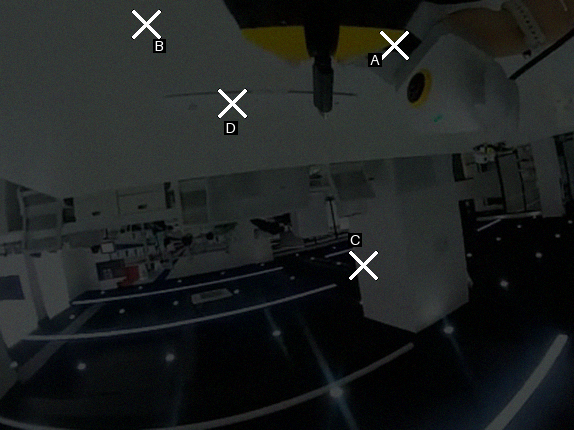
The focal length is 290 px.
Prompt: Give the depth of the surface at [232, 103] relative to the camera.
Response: 1.3ft

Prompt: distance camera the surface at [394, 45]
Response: 0.6ft

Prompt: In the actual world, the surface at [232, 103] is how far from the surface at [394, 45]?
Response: 0.9ft

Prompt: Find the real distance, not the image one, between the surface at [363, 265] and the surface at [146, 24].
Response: 12.0ft

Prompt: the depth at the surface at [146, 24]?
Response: 0.6ft

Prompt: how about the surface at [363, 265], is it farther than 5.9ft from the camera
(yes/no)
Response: Yes

